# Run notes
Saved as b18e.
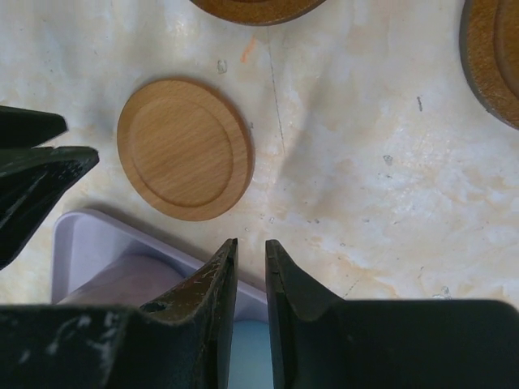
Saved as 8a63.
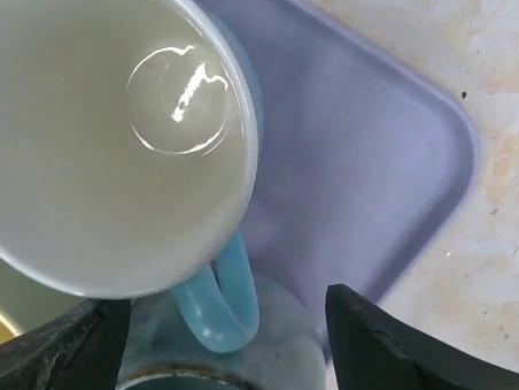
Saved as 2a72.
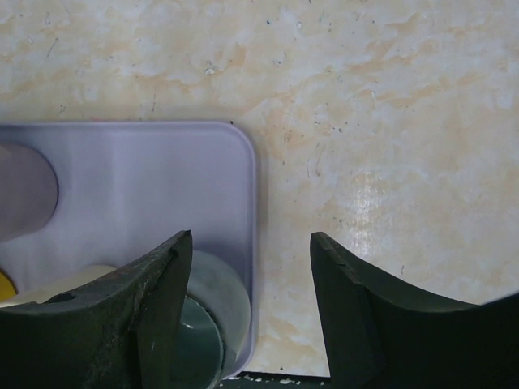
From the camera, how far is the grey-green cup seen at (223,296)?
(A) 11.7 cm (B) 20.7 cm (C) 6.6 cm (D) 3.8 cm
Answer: (B)
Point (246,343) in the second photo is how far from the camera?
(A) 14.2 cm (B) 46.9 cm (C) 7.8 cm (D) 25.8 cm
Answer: (A)
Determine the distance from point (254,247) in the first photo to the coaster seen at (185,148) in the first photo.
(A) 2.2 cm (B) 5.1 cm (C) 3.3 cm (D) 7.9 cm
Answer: (D)
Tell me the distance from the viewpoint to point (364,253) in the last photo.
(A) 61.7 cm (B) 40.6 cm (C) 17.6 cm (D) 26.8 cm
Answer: (D)
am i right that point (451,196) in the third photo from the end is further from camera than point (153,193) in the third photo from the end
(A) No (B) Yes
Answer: (A)
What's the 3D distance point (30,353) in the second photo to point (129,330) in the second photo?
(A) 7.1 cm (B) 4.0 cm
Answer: (A)
